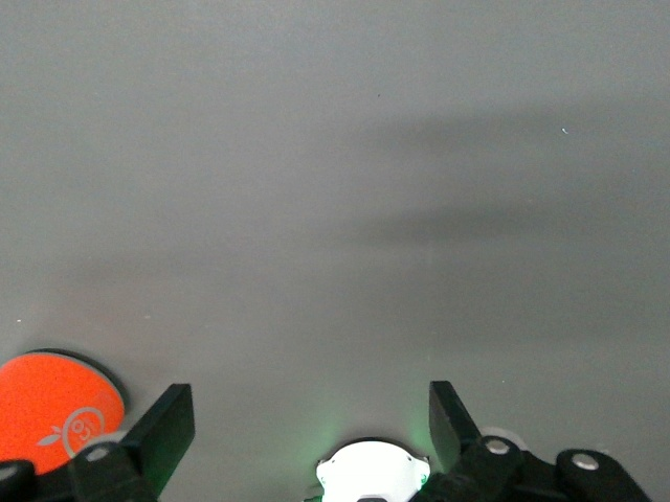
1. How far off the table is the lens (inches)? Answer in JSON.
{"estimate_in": 16.9}
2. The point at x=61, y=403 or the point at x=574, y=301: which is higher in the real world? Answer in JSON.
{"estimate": "point at x=61, y=403"}
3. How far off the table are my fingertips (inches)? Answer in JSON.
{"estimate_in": 12.4}
